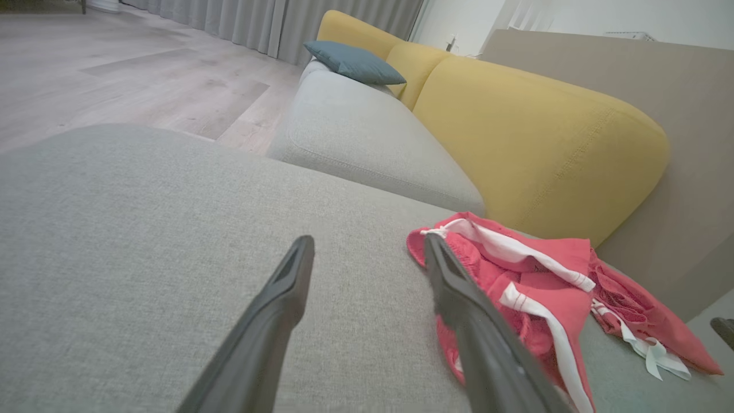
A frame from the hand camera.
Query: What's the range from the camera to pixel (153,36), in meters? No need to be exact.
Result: 2.09 meters, roughly.
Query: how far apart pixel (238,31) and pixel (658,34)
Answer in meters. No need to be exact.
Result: Estimated: 3.51 meters.
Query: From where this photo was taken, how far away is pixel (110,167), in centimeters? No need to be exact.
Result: About 27 centimeters from the camera.
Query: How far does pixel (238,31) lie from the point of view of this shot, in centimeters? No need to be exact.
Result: Roughly 301 centimeters.
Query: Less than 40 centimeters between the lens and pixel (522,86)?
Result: No.
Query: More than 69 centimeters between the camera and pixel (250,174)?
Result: No.
